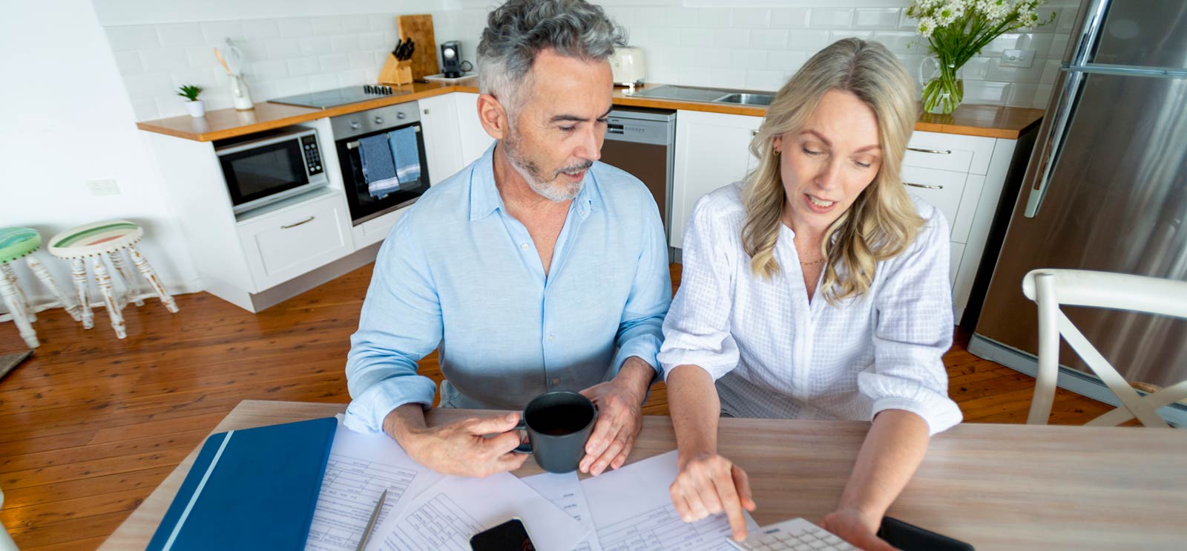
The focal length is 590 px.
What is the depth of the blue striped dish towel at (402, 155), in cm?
341.0
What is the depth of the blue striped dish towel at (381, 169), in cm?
326.4
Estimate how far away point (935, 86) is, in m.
2.484
